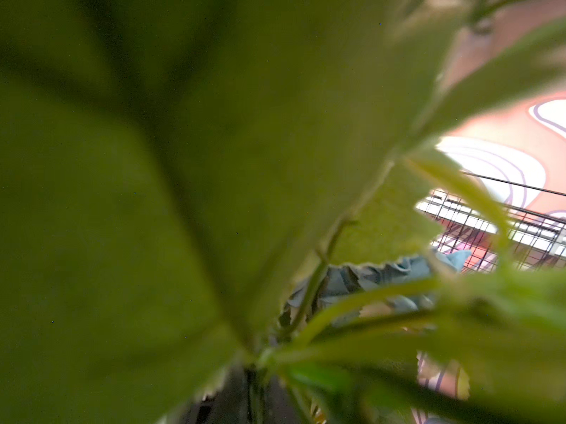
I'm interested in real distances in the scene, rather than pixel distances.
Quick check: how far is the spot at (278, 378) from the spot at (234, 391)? Around 1.3 cm.
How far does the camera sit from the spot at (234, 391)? Approximately 6.4 cm.
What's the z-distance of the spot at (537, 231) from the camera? I'd say 37.1 cm.
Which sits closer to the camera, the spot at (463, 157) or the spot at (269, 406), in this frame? That's the spot at (269, 406).
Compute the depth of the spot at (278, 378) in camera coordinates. 7.0 cm or so.
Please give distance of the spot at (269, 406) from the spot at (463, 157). Looks like 53.5 cm.
